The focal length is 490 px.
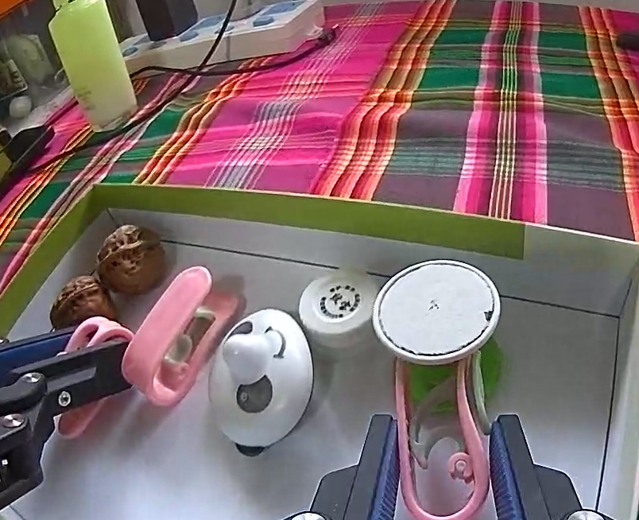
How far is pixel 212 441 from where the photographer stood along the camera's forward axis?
0.152 m

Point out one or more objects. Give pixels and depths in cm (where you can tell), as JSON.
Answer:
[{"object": "pink holder", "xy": [443, 458], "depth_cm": 10.8}, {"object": "white box", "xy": [625, 378]}]

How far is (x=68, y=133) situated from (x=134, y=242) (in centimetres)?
28.2

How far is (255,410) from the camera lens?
0.135m

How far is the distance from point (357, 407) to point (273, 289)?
6.3 cm

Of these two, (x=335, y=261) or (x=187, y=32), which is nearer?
(x=335, y=261)

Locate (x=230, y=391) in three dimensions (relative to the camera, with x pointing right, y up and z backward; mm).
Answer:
(-28, -38, -142)

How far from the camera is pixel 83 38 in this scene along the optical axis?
321 millimetres

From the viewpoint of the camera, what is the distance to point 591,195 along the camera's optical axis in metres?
0.185

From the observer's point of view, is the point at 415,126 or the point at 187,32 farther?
the point at 187,32

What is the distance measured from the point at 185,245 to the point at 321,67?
18.6 cm

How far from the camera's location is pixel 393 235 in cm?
16.1

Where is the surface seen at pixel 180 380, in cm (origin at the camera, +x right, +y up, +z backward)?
(-5.0, -4.0, -16.4)

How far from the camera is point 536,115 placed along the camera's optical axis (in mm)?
235

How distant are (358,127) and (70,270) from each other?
16.5 centimetres

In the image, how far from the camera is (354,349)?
149 millimetres

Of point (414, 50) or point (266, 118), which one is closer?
point (266, 118)

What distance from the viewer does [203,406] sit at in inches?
6.37
